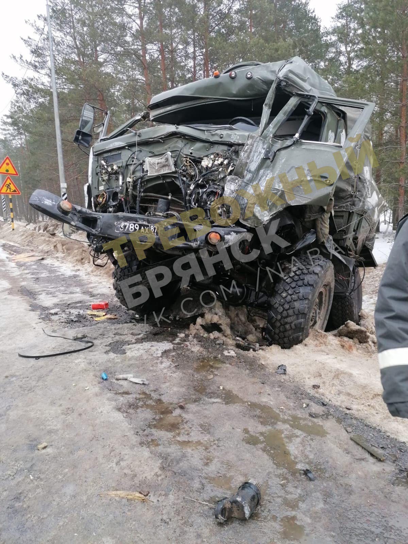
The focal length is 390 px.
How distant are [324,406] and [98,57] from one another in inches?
654

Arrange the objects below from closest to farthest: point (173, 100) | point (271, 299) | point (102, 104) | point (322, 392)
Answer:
1. point (322, 392)
2. point (271, 299)
3. point (173, 100)
4. point (102, 104)

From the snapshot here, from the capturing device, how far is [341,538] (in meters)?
1.69

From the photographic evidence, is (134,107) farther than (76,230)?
Yes

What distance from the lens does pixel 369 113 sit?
13.5 ft

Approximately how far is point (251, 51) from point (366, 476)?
13.8m

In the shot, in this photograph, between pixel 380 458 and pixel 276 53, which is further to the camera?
pixel 276 53

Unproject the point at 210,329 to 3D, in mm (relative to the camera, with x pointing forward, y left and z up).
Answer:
(4363, -70, -650)

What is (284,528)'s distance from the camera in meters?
1.75

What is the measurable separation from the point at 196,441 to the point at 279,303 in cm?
178

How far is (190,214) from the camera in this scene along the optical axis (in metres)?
3.54

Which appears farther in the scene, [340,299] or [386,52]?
[386,52]

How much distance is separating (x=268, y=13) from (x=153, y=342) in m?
15.4

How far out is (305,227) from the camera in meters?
4.05

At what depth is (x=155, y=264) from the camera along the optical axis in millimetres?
4445

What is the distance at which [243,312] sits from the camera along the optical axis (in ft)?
16.2

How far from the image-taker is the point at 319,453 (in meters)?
2.29

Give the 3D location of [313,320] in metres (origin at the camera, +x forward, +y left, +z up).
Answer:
(4.32, -1.21, -0.54)

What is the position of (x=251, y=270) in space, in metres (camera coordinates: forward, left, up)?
(3.94, -0.48, 0.02)

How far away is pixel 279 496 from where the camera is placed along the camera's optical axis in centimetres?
195

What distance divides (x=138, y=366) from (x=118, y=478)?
1.51 metres

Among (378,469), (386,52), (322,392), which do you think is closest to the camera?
(378,469)

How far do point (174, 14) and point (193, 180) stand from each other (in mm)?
12922
